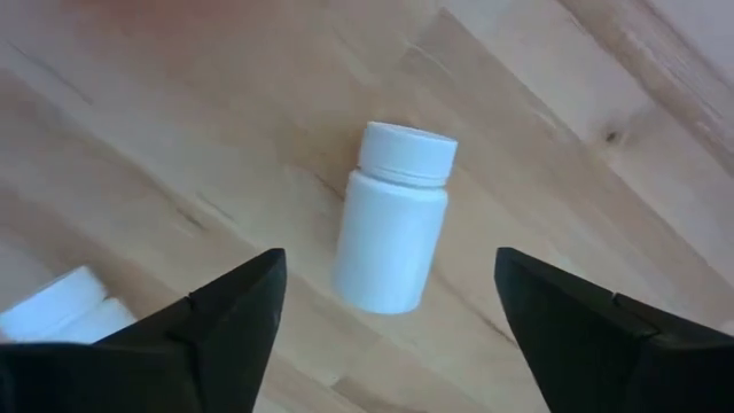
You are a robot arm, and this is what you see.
- How far would the fingers have to move in a straight line to touch the pill bottle near (391, 218)?
A: 64 mm
B: 30 mm
- B
